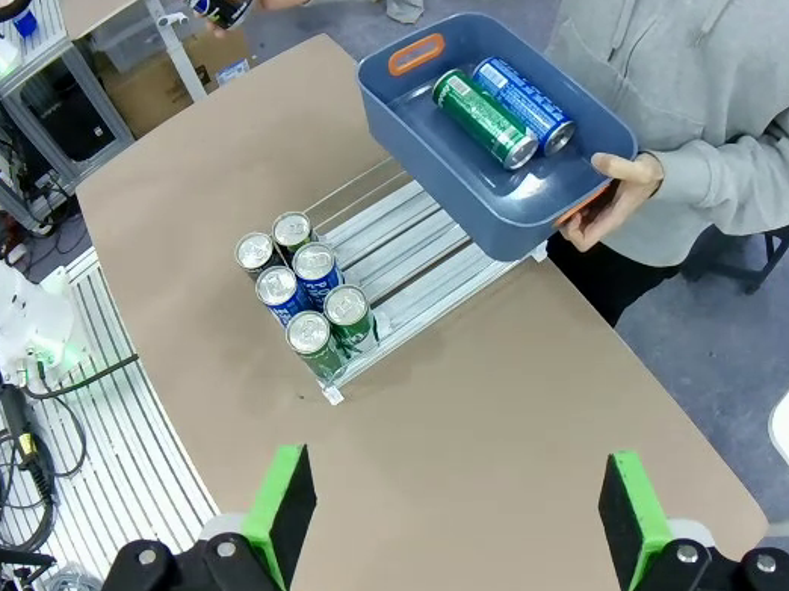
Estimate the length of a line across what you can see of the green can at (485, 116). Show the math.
Actual span ≈ 4.7 cm
Edges: (470, 134), (498, 104)
Span in pixels = √((498 − 470)² + (134 − 104)²) = 41 px
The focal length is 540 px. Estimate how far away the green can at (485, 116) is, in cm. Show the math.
Depth = focal length × actual span / span in pixels = 540 × 4.7 / 41 = 61.9 cm
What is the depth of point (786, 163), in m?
0.52
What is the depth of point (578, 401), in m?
0.72
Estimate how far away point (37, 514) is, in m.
0.76
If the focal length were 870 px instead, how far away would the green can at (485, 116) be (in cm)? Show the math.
Depth = focal length × actual span / span in pixels = 870 × 4.7 / 41 = 99.7 cm
